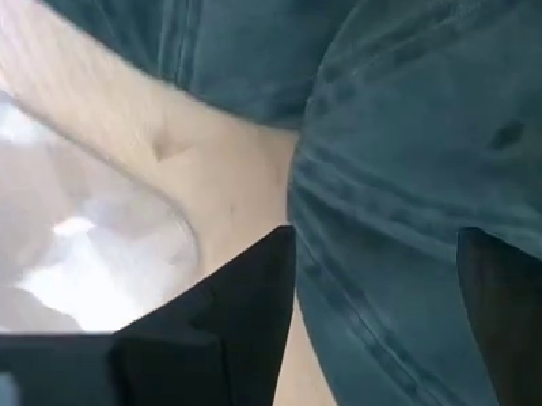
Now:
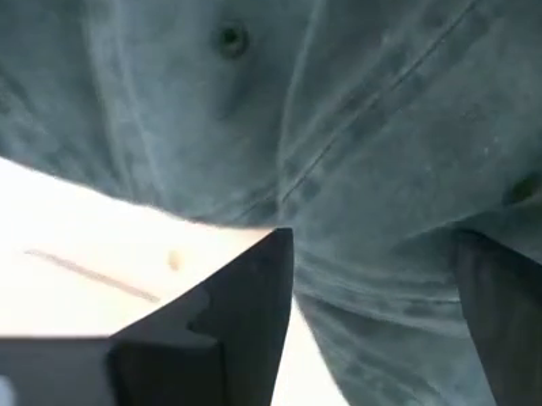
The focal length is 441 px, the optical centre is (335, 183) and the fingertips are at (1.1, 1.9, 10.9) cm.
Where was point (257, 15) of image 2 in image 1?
out of view
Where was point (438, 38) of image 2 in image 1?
[478, 5]
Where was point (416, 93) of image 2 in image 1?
[450, 40]
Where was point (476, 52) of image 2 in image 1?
[501, 22]
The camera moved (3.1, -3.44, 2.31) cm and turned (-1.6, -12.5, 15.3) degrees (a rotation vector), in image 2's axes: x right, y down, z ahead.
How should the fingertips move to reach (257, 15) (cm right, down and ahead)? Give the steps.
In image 1: out of view, so can't triangulate
Depth ≈ 10.2 cm
Right of the camera = (x − centre x) × depth ÷ focal length = (257 − 335) × 10.2 ÷ 441 = -1.8 cm
Down from the camera = (y − centre y) × depth ÷ focal length = (15 − 183) × 10.2 ÷ 441 = -3.9 cm
From the fingertips = (right, down, depth) − fingertips = (-1.8, -3.9, 10.2) − (1.1, 1.9, 10.9) = (-2.9, -5.8, -0.7) cm
If I closed now, would that point be between the fingertips? no
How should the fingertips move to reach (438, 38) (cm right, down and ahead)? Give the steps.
In image 1: (478, 5)
Lens distortion: small
Corrected for the turn = (478, 5) rotated by (1.6, 12.5, -15.3) degrees = (534, -75)
Shift in y = -75 − 38 = -113 px
Pixels from centre = -75 − 183 = -258 px
Depth = (focal length × move down − pixels from centre × move ahead) ÷ shift = (441 × (-3.44) − (-258) × 2.31) ÷ (-113) = (-1517.04 − (-595.98)) ÷ (-113) = -921.06 ÷ (-113) = 8.2 cm
Right of the camera = (x − centre x) × depth ÷ focal length = (438 − 335) × 8.2 ÷ 441 = 1.9 cm
Down from the camera = (y − centre y) × depth ÷ focal length = (38 − 183) × 8.2 ÷ 441 = -2.7 cm
From the fingertips = (right, down, depth) − fingertips = (1.9, -2.7, 8.2) − (1.1, 1.9, 10.9) = (0.8, -4.6, -2.7) cm
If I closed now, would that point be between the fingertips? no
